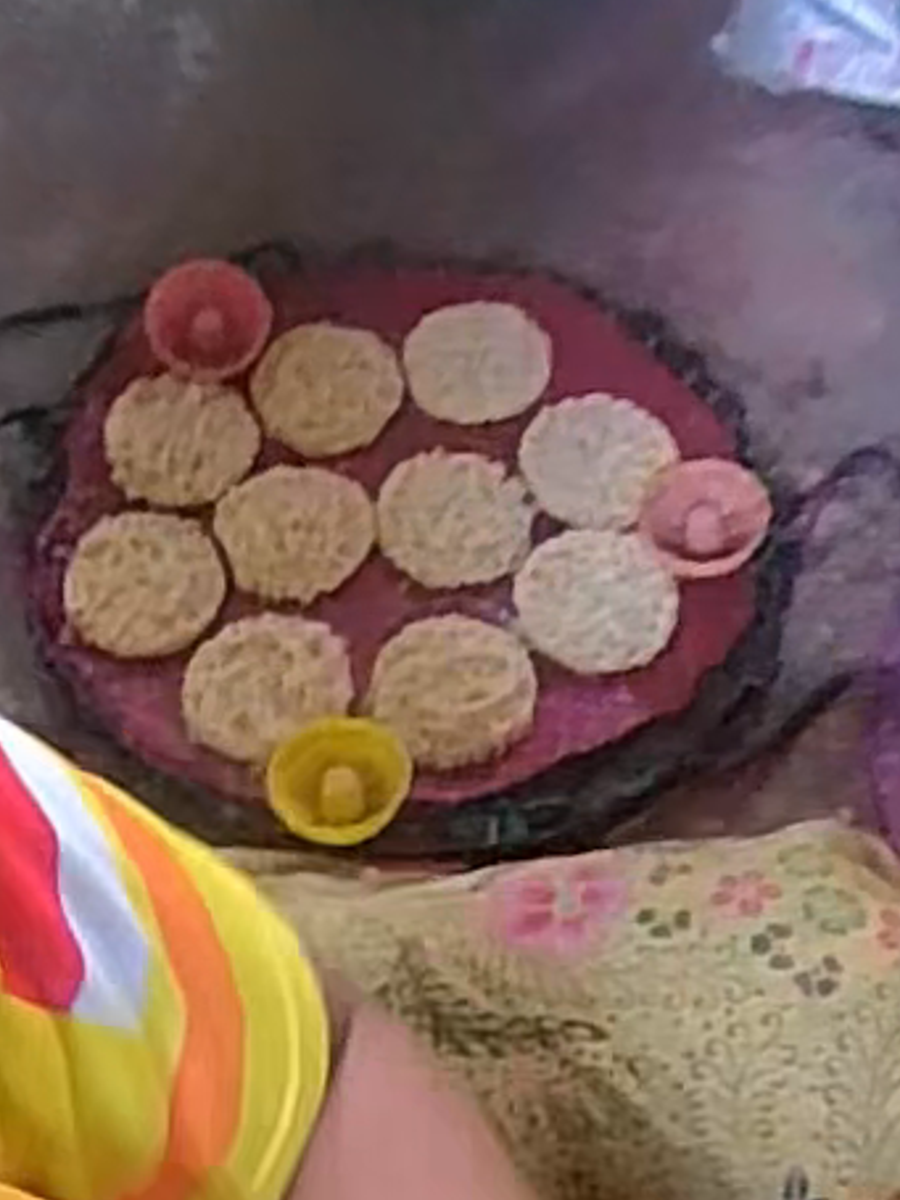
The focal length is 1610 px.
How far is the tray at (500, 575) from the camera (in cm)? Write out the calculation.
Endpoints: (33, 556), (793, 556)
True size: about 37.6 cm
Apparent size = 793 - 33 = 760 px
Depth = focal length * true size / apparent size = 1610 * 37.6 / 760 = 79.7 cm
